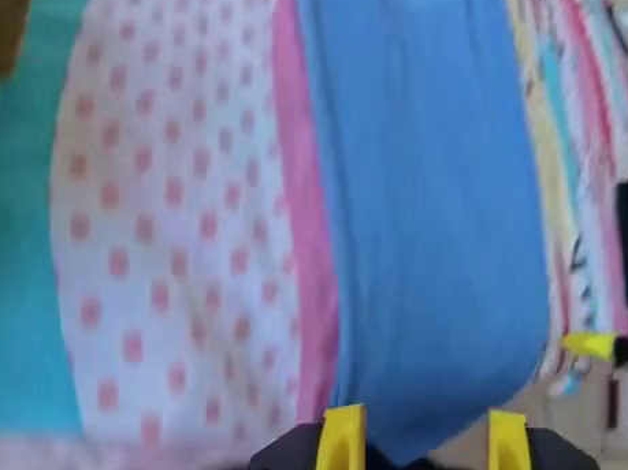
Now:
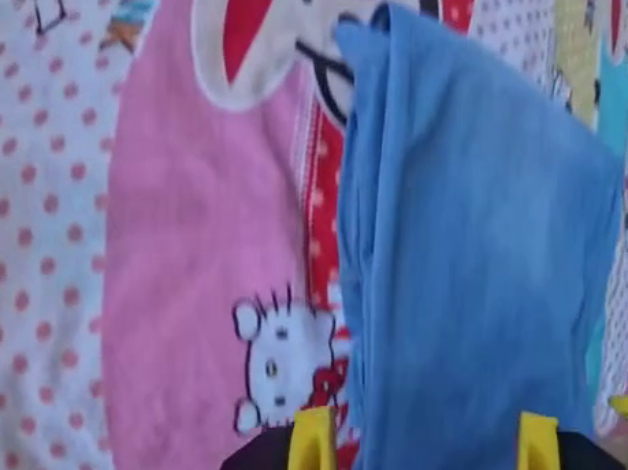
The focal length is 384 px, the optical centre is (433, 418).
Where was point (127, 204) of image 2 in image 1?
[282, 132]
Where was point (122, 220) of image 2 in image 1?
[280, 145]
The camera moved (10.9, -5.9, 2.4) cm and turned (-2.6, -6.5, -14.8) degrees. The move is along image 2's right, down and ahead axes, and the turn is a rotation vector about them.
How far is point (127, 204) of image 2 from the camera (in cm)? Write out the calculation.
Same point in image 1: (282, 132)
Lens distortion: too large to triangulate
Estimated depth: about 11.3 cm
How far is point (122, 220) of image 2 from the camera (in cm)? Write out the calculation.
Same point in image 1: (280, 145)
Lens distortion: too large to triangulate
Estimated depth: about 11.4 cm
